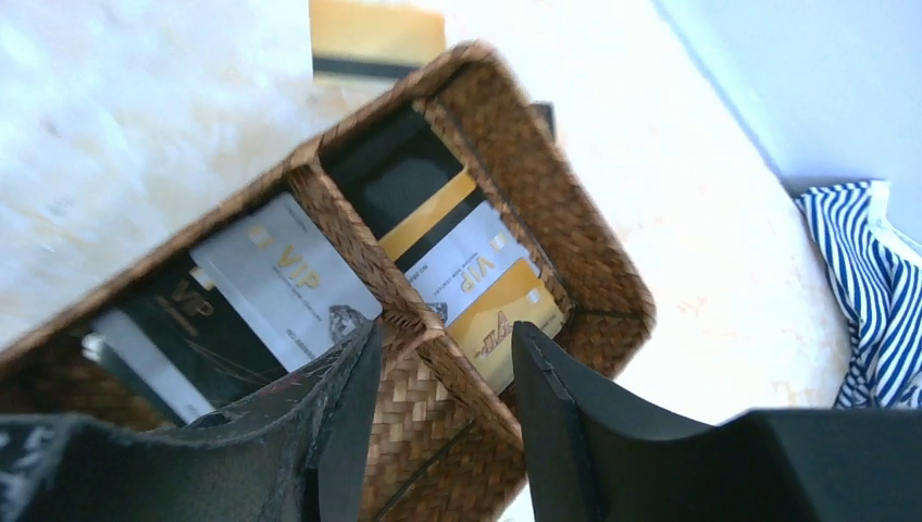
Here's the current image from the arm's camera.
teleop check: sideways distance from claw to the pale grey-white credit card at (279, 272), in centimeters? 9.4cm left, approximately.
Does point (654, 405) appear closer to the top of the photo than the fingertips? No.
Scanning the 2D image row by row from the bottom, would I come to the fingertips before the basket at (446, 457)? No.
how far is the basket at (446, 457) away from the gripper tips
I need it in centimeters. Looks like 17.5cm.
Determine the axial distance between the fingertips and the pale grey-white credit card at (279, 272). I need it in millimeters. About 80mm, forward only.
